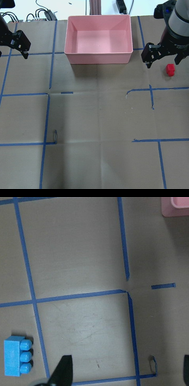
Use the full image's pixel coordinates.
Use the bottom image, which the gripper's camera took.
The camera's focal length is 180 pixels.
1. Must the jaws be moved left so they line up with the blue block at (17,356)? Reply YES or NO.
YES
2. find the forward offset of the blue block at (17,356) from the fingertips along the gripper's pointing direction
Round it.
27 cm
